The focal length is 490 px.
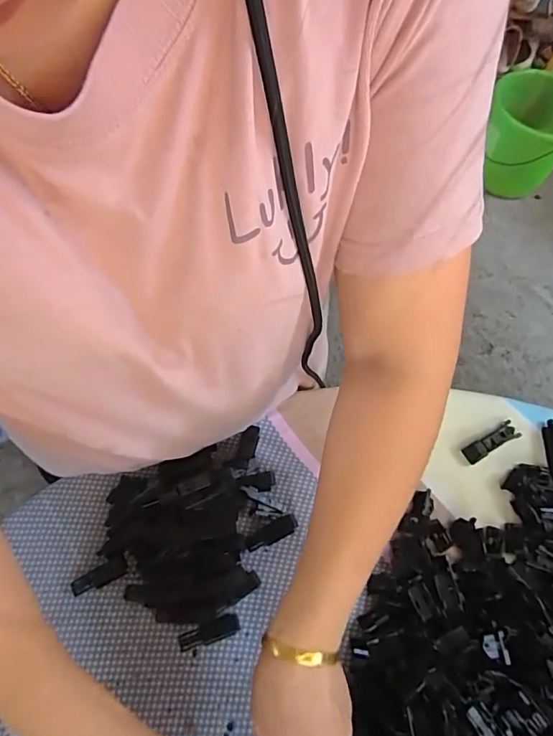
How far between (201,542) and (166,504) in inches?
1.83

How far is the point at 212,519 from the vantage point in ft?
1.466

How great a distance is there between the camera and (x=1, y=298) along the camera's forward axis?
7.72 inches

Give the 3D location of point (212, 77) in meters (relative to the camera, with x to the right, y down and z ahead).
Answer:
(-0.024, -0.107, 0.178)

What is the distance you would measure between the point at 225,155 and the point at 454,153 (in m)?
0.111

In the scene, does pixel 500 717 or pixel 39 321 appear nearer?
pixel 39 321

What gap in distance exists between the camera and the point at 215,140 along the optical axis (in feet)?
0.616

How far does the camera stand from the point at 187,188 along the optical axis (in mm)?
198

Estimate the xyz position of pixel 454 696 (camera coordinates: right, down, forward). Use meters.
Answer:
(0.139, 0.257, 0.379)

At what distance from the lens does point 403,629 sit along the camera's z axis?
16.06 inches

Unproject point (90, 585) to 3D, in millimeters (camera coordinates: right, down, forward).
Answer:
(-165, 194, 432)

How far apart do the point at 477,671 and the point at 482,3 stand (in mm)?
444

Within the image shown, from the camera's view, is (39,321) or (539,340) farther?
(539,340)

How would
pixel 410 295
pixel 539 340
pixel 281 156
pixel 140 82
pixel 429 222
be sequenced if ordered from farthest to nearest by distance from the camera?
pixel 539 340 → pixel 410 295 → pixel 429 222 → pixel 281 156 → pixel 140 82

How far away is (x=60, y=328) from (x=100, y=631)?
0.323 metres

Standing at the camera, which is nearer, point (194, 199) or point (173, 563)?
point (194, 199)

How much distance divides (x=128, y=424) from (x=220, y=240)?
16.8 cm

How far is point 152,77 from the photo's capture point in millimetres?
169

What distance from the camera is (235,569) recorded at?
1.408 ft

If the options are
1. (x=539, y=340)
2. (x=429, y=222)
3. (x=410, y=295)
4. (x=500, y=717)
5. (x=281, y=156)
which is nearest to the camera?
(x=281, y=156)

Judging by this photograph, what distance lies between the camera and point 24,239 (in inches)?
7.59

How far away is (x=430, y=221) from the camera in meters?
0.235

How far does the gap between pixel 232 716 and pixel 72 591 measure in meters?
0.171
